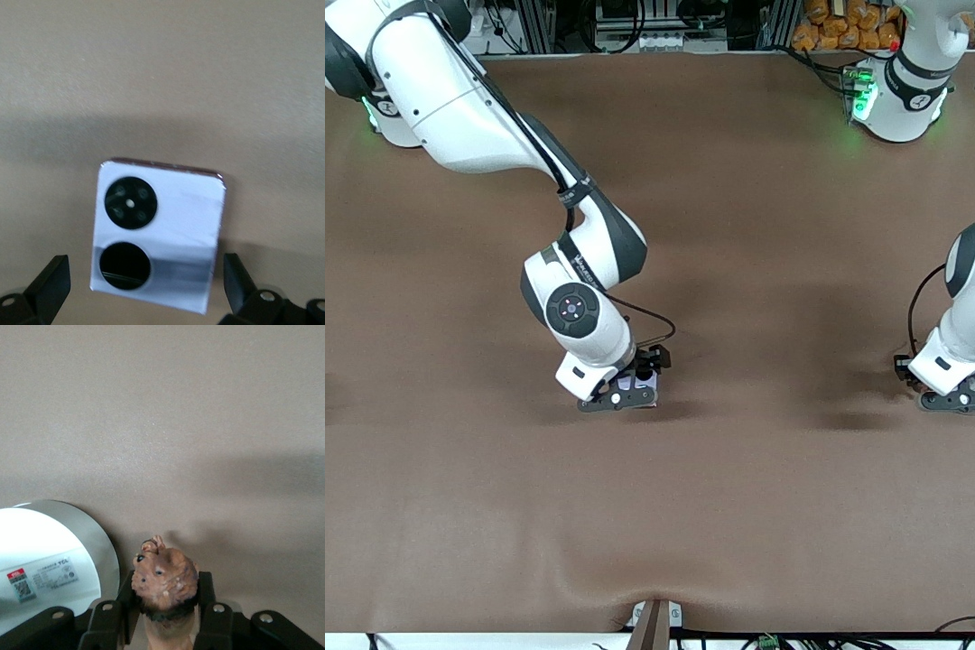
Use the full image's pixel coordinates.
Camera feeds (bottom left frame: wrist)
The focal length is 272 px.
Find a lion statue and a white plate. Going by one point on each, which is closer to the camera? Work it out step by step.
Lion statue: at (165, 578), depth ≈ 13.0 cm
White plate: at (32, 563), depth ≈ 19.4 cm
Depths: 13.0 < 19.4
Closer: lion statue
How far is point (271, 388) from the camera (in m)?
0.189
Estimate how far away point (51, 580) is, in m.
0.195
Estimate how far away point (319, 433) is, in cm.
19.0
